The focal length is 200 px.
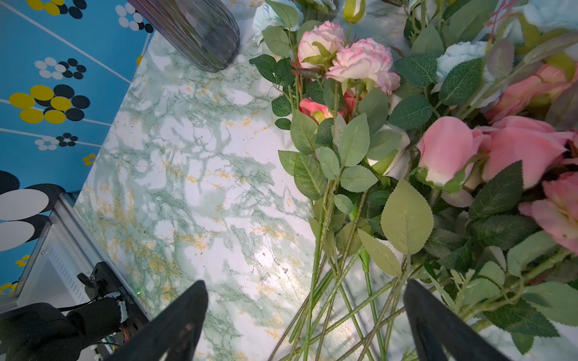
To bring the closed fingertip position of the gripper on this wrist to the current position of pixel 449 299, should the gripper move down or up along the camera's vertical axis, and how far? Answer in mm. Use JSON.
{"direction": "down", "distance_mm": 52}

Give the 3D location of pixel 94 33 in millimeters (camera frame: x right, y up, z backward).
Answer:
(-405, 263, -397)

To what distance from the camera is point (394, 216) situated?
0.652 feet

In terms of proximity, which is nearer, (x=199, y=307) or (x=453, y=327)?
(x=453, y=327)

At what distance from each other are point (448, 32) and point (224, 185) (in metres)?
0.353

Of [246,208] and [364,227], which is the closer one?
[364,227]

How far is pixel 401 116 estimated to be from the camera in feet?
0.661

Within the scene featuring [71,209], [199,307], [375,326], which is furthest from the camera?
[71,209]

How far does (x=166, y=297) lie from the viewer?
13.98 inches

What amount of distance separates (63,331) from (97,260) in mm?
143

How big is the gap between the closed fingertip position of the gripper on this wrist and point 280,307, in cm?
23.8

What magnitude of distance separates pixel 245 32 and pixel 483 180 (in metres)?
0.390

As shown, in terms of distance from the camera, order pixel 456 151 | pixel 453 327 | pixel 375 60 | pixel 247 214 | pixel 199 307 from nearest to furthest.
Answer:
pixel 453 327 < pixel 199 307 < pixel 456 151 < pixel 375 60 < pixel 247 214

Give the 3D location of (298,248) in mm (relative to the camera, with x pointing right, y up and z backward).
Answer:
(-2, -98, -294)

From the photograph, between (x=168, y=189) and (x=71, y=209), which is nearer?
(x=168, y=189)

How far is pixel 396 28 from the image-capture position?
281mm

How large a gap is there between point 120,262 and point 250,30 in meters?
0.475

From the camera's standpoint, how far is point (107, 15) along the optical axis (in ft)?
1.315

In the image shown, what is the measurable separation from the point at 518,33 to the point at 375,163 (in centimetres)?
14.8

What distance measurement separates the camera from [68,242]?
444 millimetres

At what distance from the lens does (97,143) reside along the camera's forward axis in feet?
1.533

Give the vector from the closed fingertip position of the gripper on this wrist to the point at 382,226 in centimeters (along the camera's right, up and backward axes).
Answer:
(8.3, 0.4, -11.0)

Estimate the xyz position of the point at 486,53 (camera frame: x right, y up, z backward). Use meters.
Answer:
(0.166, 0.102, -0.179)

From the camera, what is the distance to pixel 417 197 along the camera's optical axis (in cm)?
18.8

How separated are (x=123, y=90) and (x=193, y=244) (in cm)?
37.8

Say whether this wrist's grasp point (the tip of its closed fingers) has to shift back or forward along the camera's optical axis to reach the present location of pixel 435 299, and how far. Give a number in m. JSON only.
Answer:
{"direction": "back", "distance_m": 0.019}

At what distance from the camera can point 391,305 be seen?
10.03 inches
